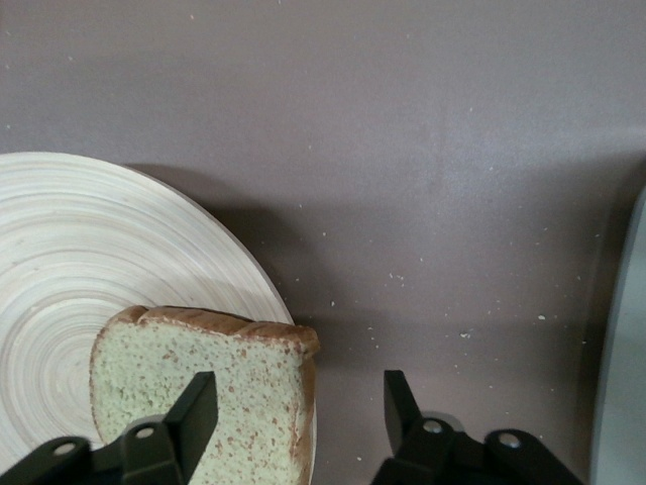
[request] If you swept your gaze across the photo from one side edge to the other, which edge, left or right, should you start from to reach the plate at (99, 239) as early as possible?
[reply] left
[request] To slip past the plate at (99, 239) without contact, should the gripper travel along the right or left part of the frame?
[reply] right
[request] Suppose the image is cut in two down the middle and only the left piece is saved. Is the bread at (148, 353) in the saved piece?
[reply] yes
